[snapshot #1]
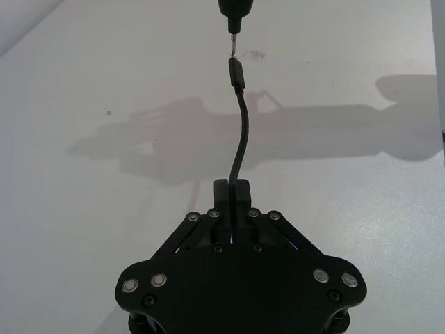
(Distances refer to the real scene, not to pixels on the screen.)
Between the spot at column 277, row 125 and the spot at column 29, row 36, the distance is 39 centimeters.
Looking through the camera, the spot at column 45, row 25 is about 41 centimeters away.
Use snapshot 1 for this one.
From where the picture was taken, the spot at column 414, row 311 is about 20 centimeters away.
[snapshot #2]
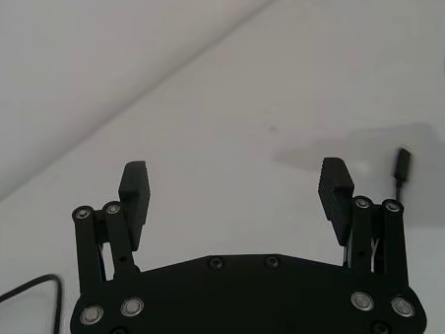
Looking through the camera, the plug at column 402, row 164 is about 32 centimeters away.
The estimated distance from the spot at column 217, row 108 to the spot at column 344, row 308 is 38 centimeters.
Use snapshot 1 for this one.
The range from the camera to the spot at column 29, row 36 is 40 centimeters.
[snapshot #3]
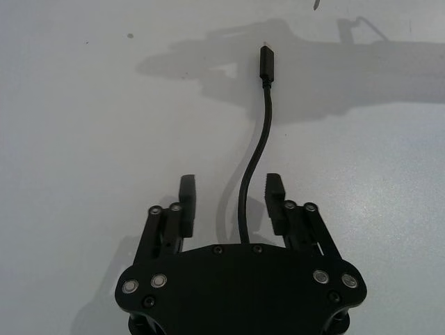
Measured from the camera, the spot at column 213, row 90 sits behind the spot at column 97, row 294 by 5 centimeters.
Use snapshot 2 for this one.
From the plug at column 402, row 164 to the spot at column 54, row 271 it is 32 centimeters.
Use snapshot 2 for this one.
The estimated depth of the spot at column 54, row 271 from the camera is 36 centimeters.
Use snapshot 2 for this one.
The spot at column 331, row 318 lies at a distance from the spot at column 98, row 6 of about 44 centimeters.
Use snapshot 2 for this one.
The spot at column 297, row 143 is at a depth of 38 centimeters.
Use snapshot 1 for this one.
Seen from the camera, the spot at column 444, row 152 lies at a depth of 26 centimeters.
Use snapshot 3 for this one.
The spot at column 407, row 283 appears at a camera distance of 17 centimeters.
